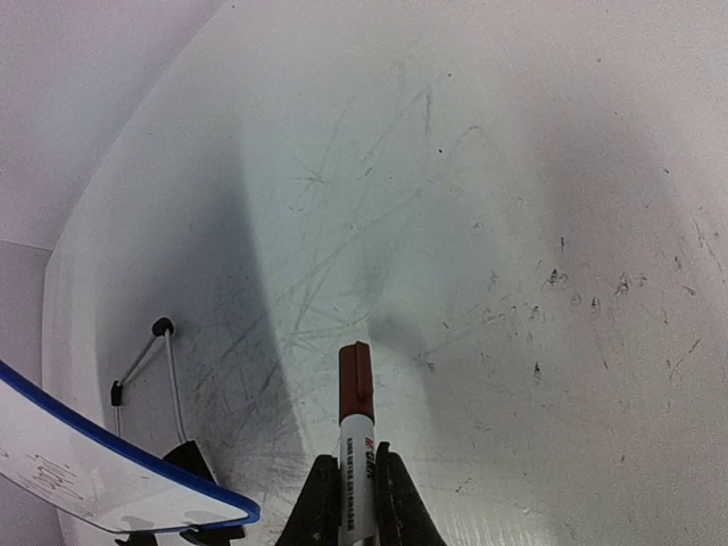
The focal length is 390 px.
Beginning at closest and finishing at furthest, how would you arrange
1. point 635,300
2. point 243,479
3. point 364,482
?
point 364,482, point 635,300, point 243,479

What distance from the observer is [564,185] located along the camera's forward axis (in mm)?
129

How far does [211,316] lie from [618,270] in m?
0.231

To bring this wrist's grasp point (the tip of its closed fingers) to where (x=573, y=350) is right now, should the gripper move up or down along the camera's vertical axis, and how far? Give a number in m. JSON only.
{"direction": "up", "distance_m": 0.025}

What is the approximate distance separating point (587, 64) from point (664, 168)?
2.17 inches

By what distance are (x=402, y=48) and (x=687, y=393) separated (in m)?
0.203

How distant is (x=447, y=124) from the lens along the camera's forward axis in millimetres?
163

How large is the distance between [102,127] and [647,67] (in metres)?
0.668

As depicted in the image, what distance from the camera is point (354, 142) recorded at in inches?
7.66

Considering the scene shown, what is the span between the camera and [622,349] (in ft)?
0.358

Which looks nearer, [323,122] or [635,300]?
[635,300]

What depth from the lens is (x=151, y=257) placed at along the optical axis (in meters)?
0.321

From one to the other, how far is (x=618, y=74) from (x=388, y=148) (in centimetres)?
11.1

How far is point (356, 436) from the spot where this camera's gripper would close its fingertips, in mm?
10

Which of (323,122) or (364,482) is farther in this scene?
(323,122)

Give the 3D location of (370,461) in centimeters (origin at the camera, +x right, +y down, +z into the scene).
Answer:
(0.4, 4.5, 8.8)

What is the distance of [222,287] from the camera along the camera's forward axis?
24.4 cm

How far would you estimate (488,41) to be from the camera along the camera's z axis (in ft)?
0.509

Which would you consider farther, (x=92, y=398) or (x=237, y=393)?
(x=92, y=398)

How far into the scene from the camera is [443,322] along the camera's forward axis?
15.2 centimetres

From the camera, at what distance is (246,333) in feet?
0.731

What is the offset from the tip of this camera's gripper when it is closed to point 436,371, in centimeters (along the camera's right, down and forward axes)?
(3.0, -1.3, 5.6)

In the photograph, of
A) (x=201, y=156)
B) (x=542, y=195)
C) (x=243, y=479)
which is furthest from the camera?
(x=201, y=156)

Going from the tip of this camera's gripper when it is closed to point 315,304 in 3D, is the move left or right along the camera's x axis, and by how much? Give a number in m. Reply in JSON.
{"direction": "left", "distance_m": 0.022}

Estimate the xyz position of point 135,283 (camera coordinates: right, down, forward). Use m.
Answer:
(-0.211, 0.008, 0.338)

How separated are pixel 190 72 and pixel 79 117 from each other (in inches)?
11.09

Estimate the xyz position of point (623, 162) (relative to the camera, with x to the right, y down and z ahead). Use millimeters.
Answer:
(98, -41, 116)
